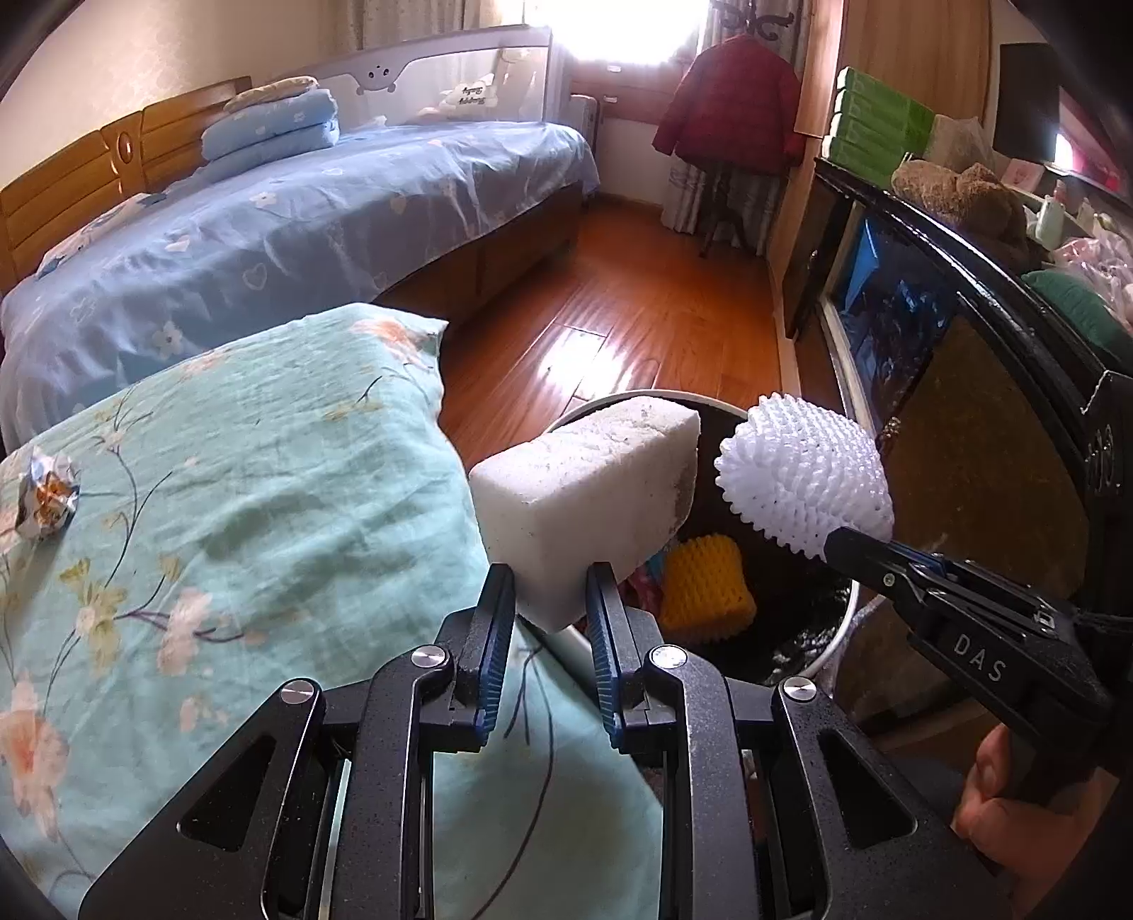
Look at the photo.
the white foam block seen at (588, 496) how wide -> approx. 4.8 cm
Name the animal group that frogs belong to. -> Frogs are amphibians.
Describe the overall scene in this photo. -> This is a sunlit bedroom with a shiny reddish wooden floor and a bed covered in blue bedding. In the foreground, a black gripper holds a white block near a round bin, while a second gripper at the right holds a spiky white object. A light green floral cloth covers the surface at the lower left, and a dark cabinet piled with items stands on the right.
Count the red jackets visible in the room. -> There is one red jacket.
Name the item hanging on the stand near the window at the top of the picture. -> A dark red padded jacket
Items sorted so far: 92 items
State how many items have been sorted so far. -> So far, 92 items have been sorted.
